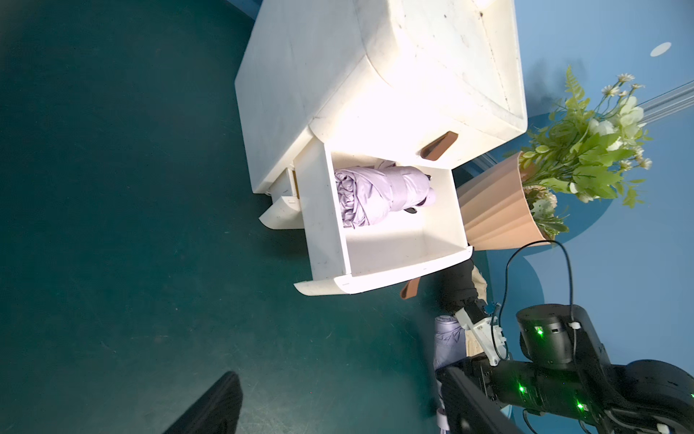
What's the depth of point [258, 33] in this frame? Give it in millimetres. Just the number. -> 288
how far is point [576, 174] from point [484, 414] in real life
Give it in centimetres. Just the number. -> 58.8
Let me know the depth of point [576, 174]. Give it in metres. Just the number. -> 0.476
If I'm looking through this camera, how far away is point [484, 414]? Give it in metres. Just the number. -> 0.065
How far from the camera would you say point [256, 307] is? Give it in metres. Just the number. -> 0.292
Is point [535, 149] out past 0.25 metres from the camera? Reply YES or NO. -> YES
